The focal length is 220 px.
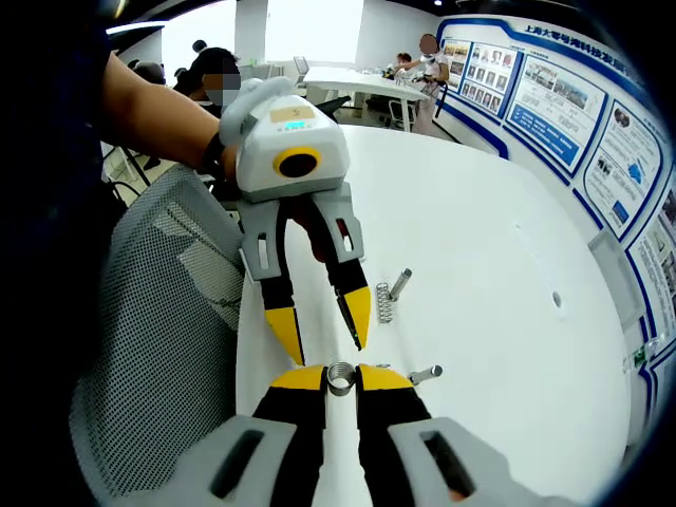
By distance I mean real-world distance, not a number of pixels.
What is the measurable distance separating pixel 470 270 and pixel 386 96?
7.587 feet

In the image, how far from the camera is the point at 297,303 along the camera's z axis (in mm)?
266

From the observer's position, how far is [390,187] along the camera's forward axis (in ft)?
1.432

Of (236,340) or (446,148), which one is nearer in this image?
(236,340)

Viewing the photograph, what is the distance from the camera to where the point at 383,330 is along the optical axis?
256 mm

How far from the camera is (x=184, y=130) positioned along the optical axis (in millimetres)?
176

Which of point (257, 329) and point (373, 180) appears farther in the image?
point (373, 180)

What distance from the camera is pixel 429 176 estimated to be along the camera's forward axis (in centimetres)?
49.0

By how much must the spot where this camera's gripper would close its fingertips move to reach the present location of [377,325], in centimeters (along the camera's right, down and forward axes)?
(3.8, 1.5, 13.3)

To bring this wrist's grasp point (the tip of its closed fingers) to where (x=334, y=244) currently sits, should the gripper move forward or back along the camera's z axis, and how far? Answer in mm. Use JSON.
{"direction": "forward", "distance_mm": 35}

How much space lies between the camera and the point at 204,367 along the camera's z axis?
0.196 metres

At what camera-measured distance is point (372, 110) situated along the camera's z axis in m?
2.095

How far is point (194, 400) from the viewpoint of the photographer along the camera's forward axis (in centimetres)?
16.5

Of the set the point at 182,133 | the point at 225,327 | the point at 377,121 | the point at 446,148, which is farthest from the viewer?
the point at 377,121

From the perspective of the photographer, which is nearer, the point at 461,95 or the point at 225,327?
the point at 225,327

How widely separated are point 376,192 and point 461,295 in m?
0.247

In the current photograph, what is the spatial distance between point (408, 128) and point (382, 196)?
1.894m

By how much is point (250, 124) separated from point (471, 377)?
13.24 inches

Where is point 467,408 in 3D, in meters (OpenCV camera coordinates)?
(0.152, 0.178, 0.197)

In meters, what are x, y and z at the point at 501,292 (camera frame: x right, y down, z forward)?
(0.268, 0.051, 0.305)

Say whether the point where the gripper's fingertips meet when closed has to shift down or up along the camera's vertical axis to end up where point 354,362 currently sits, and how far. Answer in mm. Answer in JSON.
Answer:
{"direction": "down", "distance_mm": 50}

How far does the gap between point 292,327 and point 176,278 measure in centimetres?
15.6

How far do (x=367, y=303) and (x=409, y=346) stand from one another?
127 millimetres

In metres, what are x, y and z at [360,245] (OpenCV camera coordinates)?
(0.014, -0.012, 0.165)

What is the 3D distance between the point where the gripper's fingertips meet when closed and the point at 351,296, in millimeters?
49

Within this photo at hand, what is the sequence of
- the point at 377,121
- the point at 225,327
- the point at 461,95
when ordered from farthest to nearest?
the point at 461,95 > the point at 377,121 > the point at 225,327

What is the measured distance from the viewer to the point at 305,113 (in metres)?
0.105
